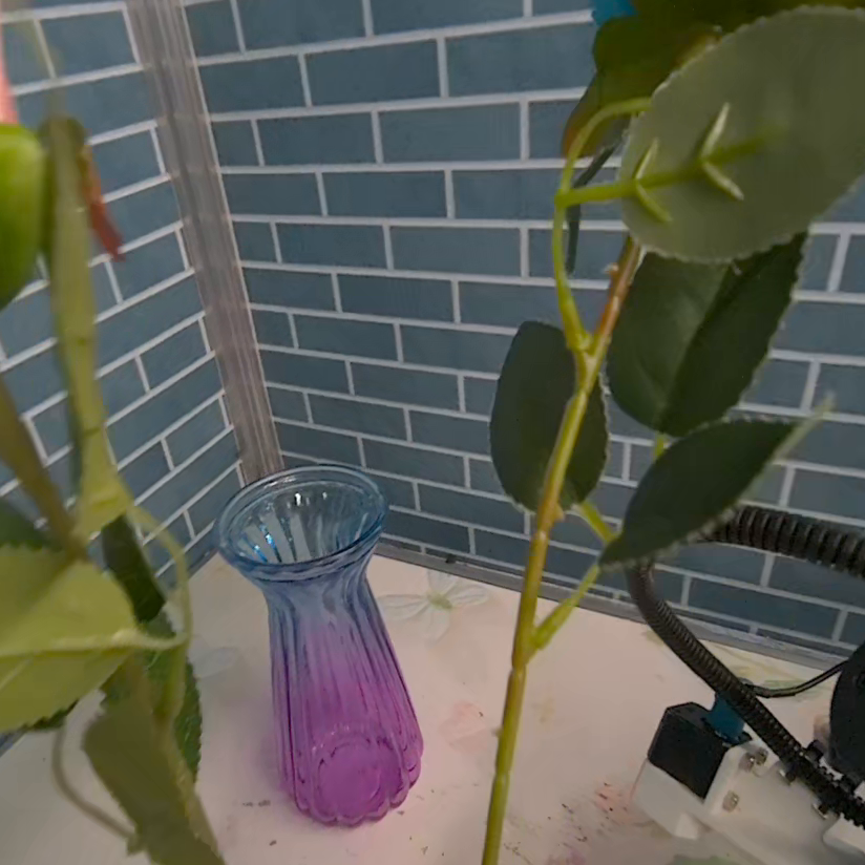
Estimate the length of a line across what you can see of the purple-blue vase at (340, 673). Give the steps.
Actual span ≈ 23.4 cm
Edges: (288, 471), (379, 819)
Apparent span = √((379 − 288)² + (819 − 471)²) = 360 px
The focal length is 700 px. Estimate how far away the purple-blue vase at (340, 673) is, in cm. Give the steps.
Distance from the camera = focal length × actual span ÷ apparent span = 700 × 23.4 ÷ 360 = 45.5 cm
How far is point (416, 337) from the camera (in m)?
0.659
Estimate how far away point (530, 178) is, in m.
0.532
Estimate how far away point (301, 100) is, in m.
0.588
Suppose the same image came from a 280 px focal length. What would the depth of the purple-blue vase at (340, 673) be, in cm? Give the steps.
Distance from the camera = focal length × actual span ÷ apparent span = 280 × 23.4 ÷ 360 = 18.2 cm
